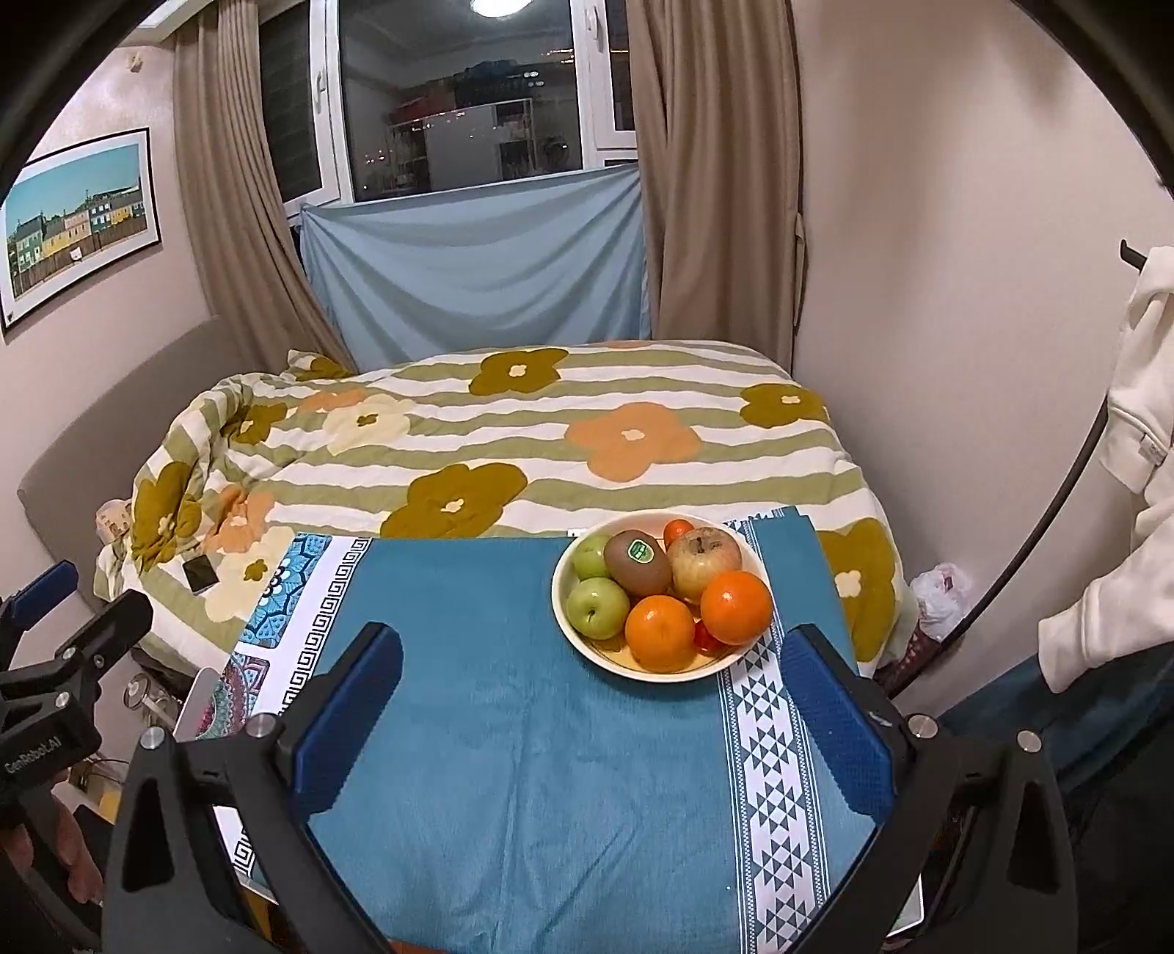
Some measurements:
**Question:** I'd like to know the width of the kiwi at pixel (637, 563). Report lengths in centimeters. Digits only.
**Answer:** 5.0

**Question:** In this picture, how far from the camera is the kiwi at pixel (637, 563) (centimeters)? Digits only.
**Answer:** 37.2

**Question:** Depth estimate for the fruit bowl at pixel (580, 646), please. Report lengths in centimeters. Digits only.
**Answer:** 35.7

